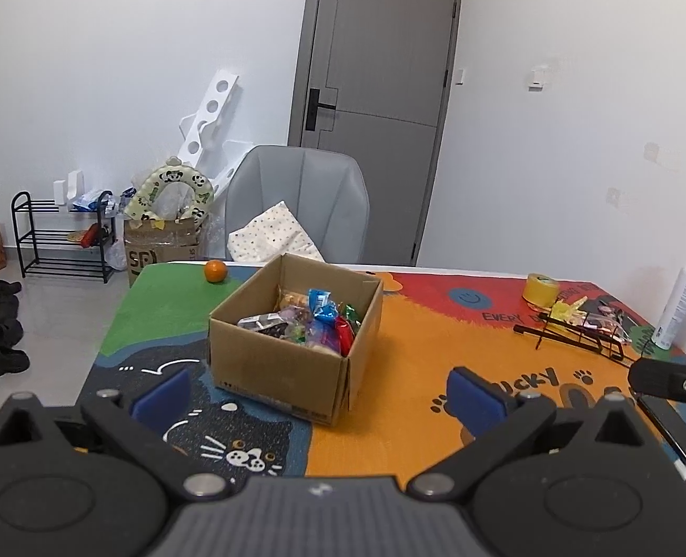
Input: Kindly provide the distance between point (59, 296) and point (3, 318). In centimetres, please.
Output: approx. 41.7 centimetres
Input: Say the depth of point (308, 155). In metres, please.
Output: approx. 1.337 metres
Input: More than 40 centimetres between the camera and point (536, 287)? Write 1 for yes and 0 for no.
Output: 1
